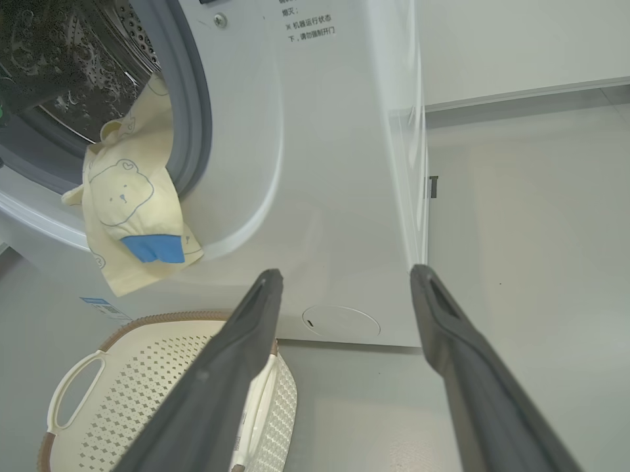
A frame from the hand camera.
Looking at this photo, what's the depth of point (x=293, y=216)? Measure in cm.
Roughly 30.3 cm.
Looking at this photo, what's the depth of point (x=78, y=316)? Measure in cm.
Roughly 77.7 cm.
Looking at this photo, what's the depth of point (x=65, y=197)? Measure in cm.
Roughly 38.4 cm.
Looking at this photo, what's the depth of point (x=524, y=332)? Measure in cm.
Roughly 43.2 cm.
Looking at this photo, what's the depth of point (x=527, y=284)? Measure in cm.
Roughly 48.1 cm.
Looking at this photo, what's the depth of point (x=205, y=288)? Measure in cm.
Roughly 45.3 cm.
